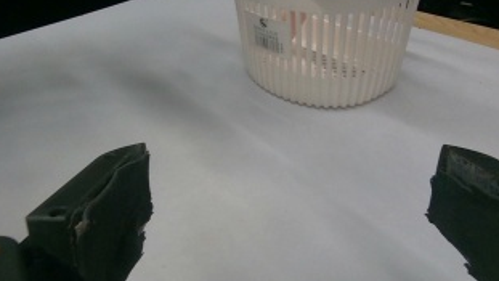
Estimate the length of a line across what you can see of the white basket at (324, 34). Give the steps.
Actual size ≈ 13.5 cm
Edges: (240, 24), (408, 36)
Size in pixels = √((408 - 240)² + (36 - 24)²) = 168 px
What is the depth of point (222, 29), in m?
0.439
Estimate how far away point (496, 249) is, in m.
0.070
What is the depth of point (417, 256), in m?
0.187
